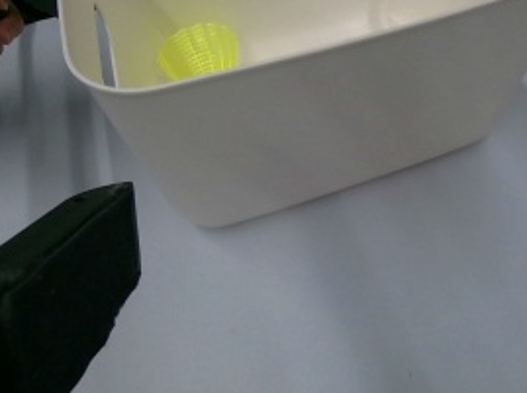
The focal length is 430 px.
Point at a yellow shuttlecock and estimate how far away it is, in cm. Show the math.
Pixel: (200, 51)
Edge pixels: (157, 58), (237, 42)
Apparent span = √((237 − 157)² + (58 − 42)²) = 82 px
Real span ≈ 6.5 cm
Distance = focal length × real span / apparent span = 430 × 6.5 / 82 = 34.1 cm
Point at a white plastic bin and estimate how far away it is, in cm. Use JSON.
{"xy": [390, 47], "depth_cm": 18.6}
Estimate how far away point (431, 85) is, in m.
0.224
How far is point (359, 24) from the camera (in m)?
0.394
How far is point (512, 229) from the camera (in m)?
0.284
